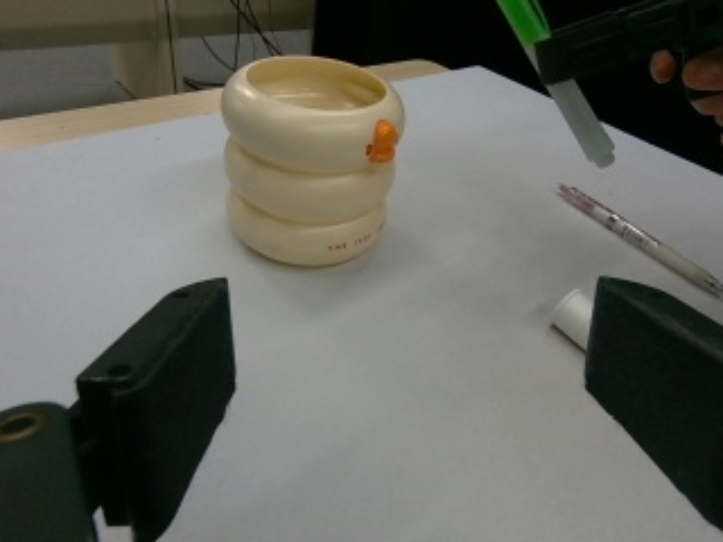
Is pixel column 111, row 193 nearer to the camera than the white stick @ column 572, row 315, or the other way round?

Looking at the white stick @ column 572, row 315 and pixel column 111, row 193, what sits nearer the lens is the white stick @ column 572, row 315.

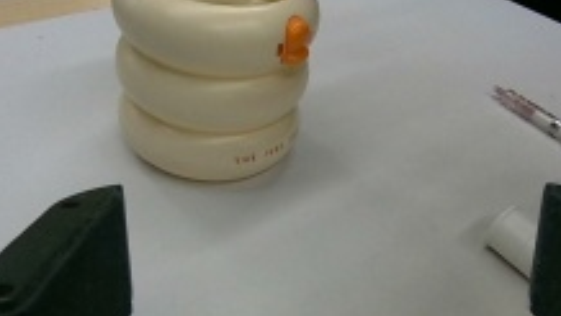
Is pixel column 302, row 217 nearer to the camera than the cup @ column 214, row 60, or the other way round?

Looking at the cup @ column 214, row 60 and pixel column 302, row 217, what sits nearer the lens is the cup @ column 214, row 60.

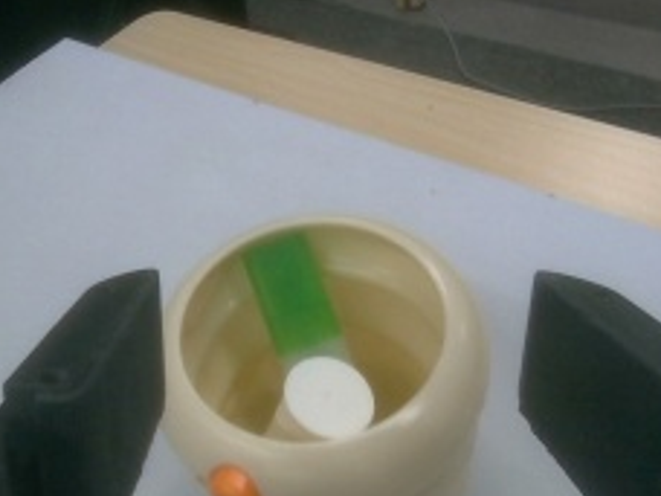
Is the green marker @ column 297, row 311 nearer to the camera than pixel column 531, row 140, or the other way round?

Looking at pixel column 531, row 140 and the green marker @ column 297, row 311, what sits nearer the lens is the green marker @ column 297, row 311.

